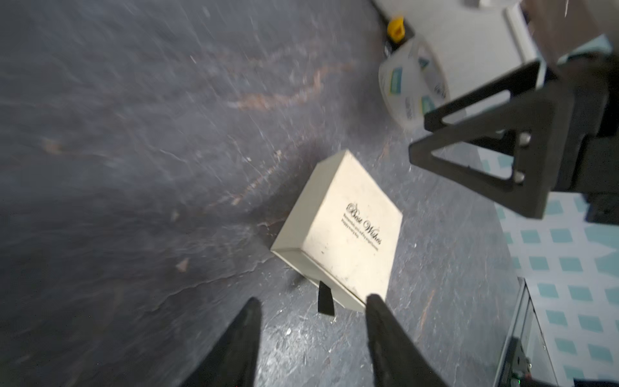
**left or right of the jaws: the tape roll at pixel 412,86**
Right.

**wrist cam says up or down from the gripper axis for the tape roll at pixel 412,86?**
Up.

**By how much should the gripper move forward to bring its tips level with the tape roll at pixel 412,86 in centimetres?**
Around 22.8 cm.

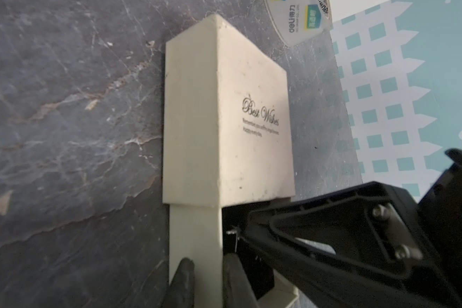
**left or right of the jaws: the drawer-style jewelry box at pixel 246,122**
Right.

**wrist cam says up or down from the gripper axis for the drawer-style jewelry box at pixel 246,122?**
Up.

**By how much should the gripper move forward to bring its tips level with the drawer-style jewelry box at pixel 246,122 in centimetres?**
Around 4.7 cm.

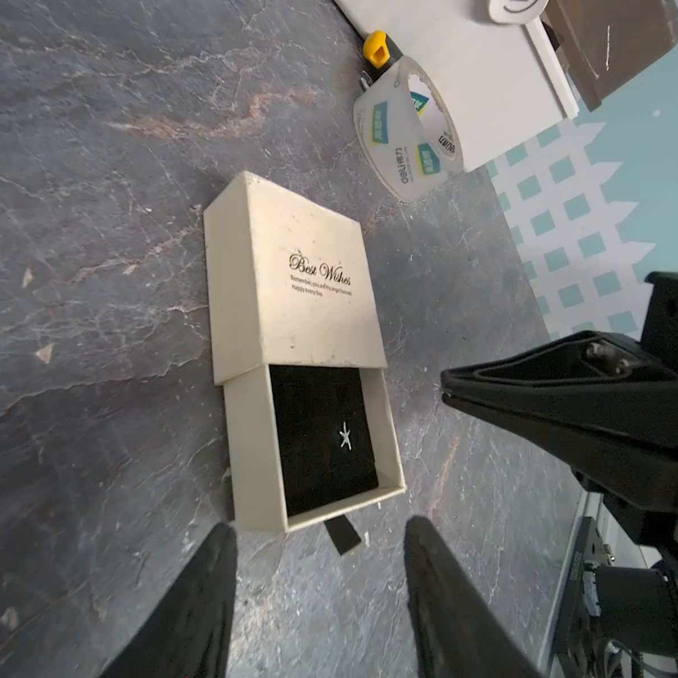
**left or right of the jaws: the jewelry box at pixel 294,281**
Left.

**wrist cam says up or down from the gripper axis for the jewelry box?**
Up.

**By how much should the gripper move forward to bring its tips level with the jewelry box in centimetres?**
Around 9.0 cm.

